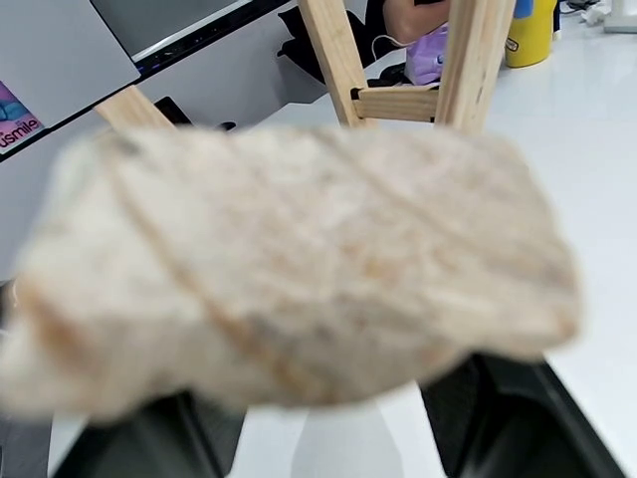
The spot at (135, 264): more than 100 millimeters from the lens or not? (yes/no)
no
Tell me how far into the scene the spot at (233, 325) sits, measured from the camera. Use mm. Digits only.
62
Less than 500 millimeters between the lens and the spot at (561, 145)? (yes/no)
yes
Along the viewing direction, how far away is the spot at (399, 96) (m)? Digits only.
0.187
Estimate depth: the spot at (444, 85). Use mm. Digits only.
144
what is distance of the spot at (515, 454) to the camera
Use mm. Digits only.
57
